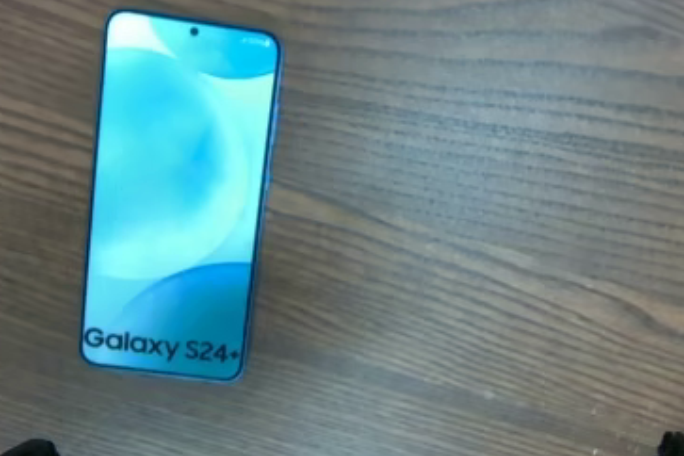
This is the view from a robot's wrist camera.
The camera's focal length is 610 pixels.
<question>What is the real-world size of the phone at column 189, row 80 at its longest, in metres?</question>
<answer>0.156 metres</answer>
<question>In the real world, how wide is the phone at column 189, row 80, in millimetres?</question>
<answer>74 millimetres</answer>
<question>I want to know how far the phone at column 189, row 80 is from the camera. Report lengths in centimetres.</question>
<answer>25.9 centimetres</answer>
